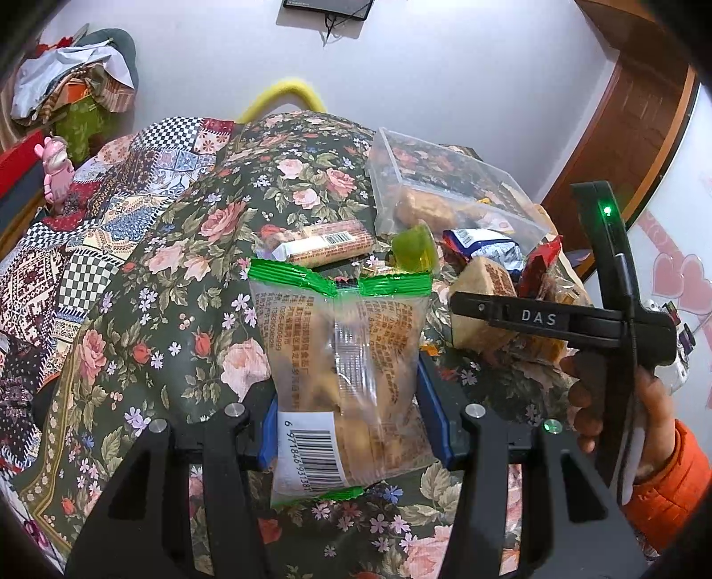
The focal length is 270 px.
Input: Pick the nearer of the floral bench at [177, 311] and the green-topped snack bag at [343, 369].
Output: The green-topped snack bag.
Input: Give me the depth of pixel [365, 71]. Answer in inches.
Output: About 42.6 inches.
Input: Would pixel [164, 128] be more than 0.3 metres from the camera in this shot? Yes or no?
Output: Yes.
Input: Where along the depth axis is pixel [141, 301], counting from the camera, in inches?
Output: About 8.0 inches.
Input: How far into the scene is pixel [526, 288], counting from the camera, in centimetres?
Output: About 22.1 centimetres.
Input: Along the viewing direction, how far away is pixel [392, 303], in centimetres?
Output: About 10.7 centimetres.
